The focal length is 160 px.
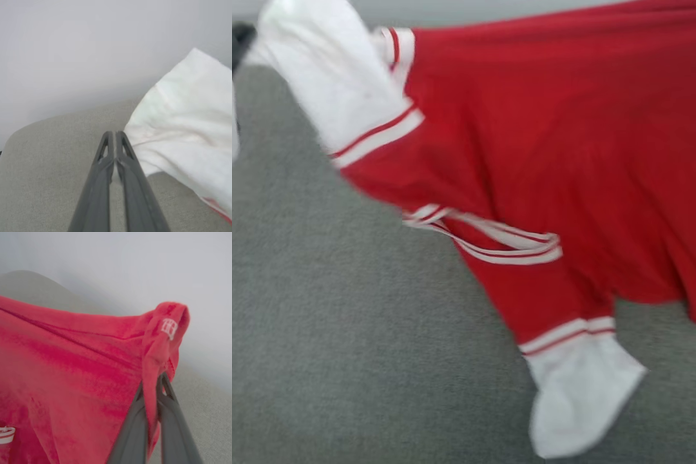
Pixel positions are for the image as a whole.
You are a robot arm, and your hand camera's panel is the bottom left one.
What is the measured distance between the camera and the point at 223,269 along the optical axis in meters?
0.280

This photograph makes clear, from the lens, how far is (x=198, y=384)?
35.6 cm

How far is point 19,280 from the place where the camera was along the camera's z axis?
24.45 inches

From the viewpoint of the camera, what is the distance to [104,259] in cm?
47.6

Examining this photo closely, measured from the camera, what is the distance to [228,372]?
462mm

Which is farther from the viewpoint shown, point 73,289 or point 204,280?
point 73,289

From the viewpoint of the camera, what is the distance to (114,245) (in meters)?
0.419

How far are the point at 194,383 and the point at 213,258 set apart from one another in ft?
0.904

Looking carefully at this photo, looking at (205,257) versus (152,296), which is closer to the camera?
(205,257)

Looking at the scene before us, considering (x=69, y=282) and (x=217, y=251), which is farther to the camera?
(x=69, y=282)

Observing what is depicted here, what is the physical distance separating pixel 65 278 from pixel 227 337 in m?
0.617

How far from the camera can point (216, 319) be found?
14.43 inches

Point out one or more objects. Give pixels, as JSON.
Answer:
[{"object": "small white label", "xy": [169, 326]}]

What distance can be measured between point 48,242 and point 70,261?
0.318 ft

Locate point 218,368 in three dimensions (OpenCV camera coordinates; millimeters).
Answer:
(337, 70, 477)

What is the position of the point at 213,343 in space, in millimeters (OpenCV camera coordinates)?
(283, -13, 424)

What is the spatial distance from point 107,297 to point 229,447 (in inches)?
21.74

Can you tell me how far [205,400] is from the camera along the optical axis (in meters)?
0.333
